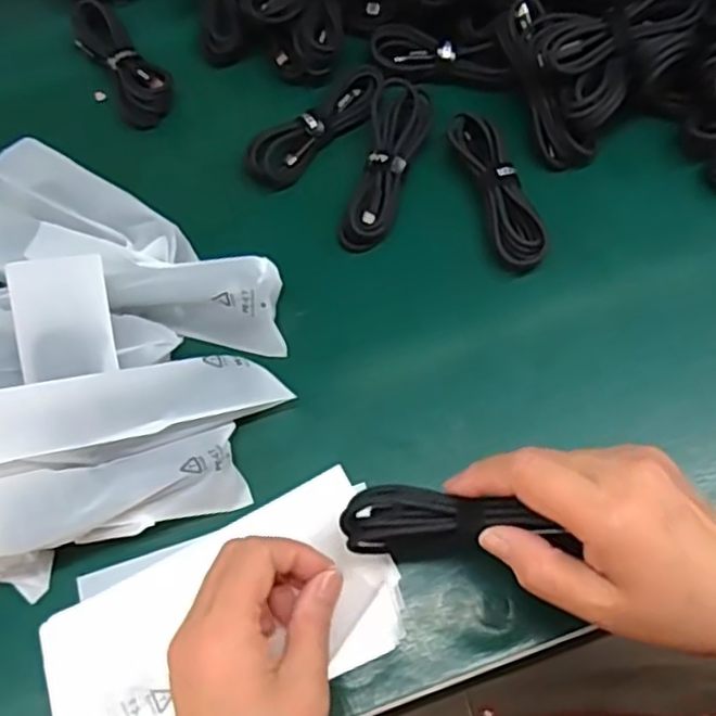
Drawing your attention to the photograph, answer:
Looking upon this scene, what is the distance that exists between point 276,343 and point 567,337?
0.172 m

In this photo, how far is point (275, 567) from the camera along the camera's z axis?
12.51 inches

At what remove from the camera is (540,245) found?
1.397 feet

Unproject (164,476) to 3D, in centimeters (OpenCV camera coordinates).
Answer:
(-9.6, 5.9, 36.0)

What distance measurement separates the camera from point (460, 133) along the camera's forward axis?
461mm

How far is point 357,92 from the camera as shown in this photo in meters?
0.498

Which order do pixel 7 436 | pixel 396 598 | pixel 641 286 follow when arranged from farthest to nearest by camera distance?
pixel 641 286 → pixel 396 598 → pixel 7 436

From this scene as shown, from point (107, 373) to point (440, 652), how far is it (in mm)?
221

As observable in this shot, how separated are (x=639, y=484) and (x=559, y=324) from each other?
6.17 inches

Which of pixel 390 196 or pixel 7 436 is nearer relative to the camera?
pixel 7 436

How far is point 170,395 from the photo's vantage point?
378 mm

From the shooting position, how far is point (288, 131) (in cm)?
46.9

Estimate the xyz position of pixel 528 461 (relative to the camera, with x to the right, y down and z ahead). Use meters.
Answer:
(0.071, 0.043, 0.299)

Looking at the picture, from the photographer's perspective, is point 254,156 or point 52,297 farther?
point 254,156

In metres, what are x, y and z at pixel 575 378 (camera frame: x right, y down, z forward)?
(0.126, 0.012, 0.418)

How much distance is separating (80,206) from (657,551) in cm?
37.1

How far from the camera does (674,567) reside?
0.917ft

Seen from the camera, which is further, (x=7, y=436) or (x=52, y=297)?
(x=52, y=297)

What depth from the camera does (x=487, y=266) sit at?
443 mm

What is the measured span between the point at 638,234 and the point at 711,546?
22.8cm

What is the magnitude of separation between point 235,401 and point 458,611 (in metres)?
0.158

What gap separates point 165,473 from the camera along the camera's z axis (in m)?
0.361

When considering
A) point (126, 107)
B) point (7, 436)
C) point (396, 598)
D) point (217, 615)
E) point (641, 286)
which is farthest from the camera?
point (126, 107)
